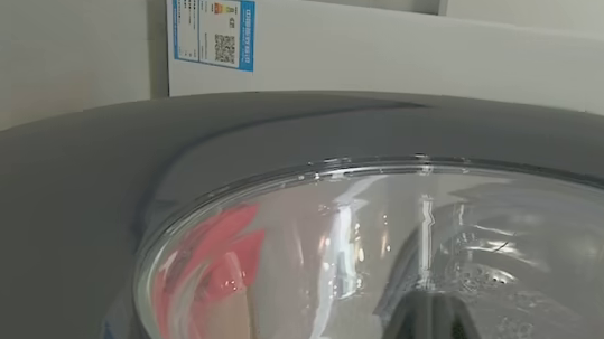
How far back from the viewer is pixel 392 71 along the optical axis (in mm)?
490

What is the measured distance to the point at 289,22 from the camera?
53.1 cm

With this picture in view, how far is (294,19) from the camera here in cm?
52.9

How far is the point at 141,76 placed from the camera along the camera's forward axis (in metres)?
0.657

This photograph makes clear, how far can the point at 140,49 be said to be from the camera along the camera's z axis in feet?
2.194
